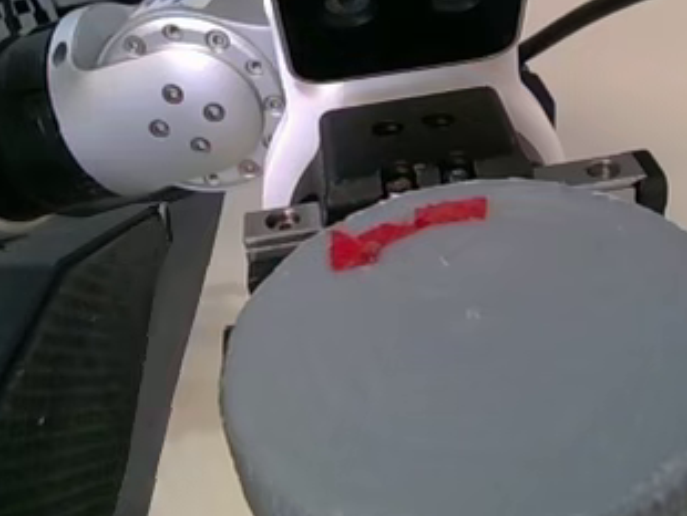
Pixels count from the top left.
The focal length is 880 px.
depth of the lid at pixel <486, 393>	7.1 centimetres.
measured depth of the point at <641, 448>	6.6 centimetres.
the point at <453, 242> camera depth	8.7 centimetres.
the point at <521, 390> camera range	7.1 centimetres.
sensor-to-point at <561, 300> distance	8.0 centimetres.
the point at <470, 54> vs the point at <238, 158> closest	The point at <470, 54>.
the lid at pixel <486, 393> ↔ the point at <470, 54> distance	10.1 centimetres.
camera-to-point at <32, 114> distance	25.0 centimetres.
